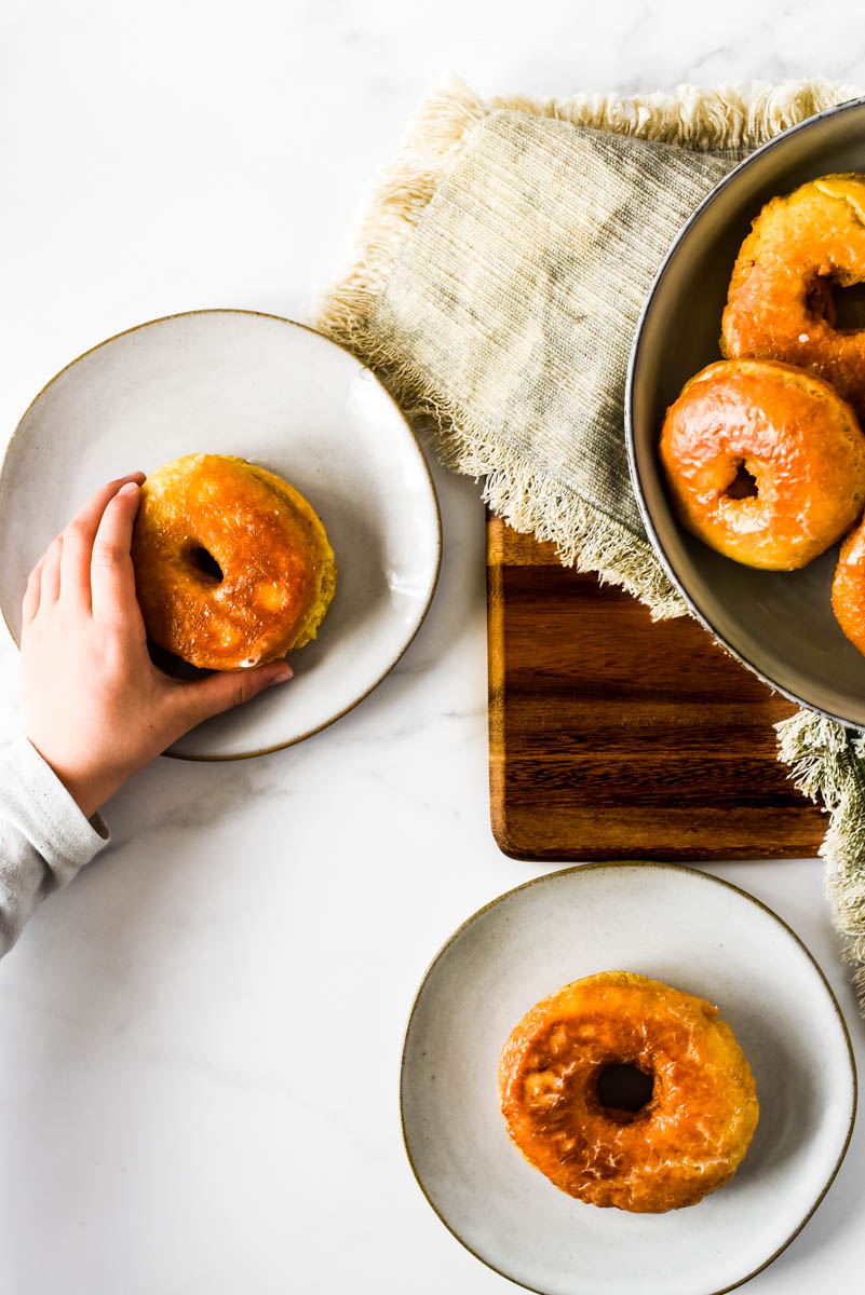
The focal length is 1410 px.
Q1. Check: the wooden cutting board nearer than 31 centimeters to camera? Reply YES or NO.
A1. NO.

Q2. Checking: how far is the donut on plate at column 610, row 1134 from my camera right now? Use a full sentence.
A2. The range from the camera to the donut on plate at column 610, row 1134 is 48.5 centimeters.

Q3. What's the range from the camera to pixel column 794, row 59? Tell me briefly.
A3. Pixel column 794, row 59 sits 51.1 centimeters from the camera.

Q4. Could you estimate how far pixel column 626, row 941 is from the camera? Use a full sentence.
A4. Pixel column 626, row 941 appears at a camera distance of 50.3 centimeters.

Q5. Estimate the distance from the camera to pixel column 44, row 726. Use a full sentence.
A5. Judging by eye, pixel column 44, row 726 is 49.4 centimeters from the camera.

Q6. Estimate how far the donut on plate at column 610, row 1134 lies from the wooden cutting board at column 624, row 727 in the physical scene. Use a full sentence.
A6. The actual distance between the wooden cutting board at column 624, row 727 and the donut on plate at column 610, row 1134 is close to 14.1 centimeters.

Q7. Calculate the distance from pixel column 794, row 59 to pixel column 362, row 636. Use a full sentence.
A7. Pixel column 362, row 636 lies at a distance from pixel column 794, row 59 of about 26.2 centimeters.

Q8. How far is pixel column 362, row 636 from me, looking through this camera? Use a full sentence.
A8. The photo places pixel column 362, row 636 at a depth of 50.5 centimeters.

